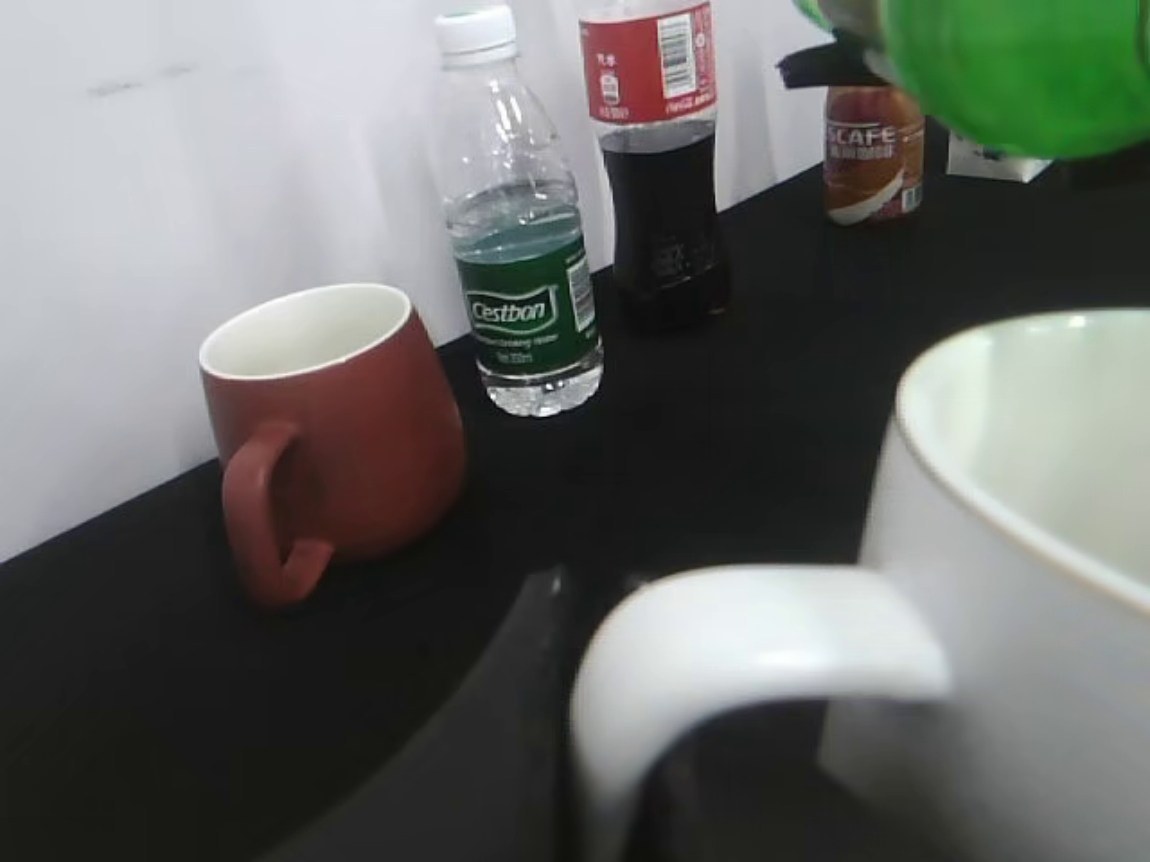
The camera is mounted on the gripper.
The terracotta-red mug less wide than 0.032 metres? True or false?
False
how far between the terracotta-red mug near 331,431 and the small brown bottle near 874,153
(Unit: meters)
0.337 metres
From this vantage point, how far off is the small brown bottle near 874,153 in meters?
0.472 metres
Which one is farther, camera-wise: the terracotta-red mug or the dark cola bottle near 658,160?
The dark cola bottle
